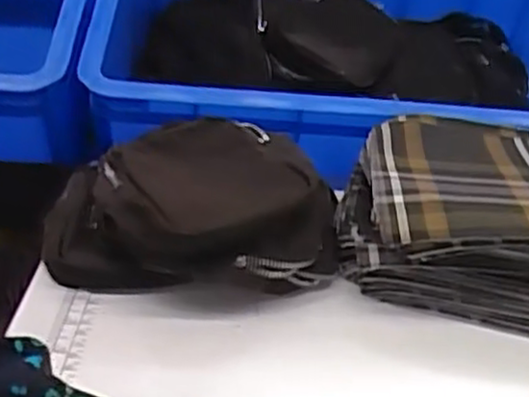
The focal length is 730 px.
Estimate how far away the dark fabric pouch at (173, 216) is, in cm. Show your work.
Endpoints: (43, 224), (334, 228)
Physical span ≈ 20.8 cm
Apparent span = √((334 - 43)² + (228 - 224)²) = 291 px
Distance from the camera = focal length · physical span / apparent span = 730 · 20.8 / 291 = 52.2 cm
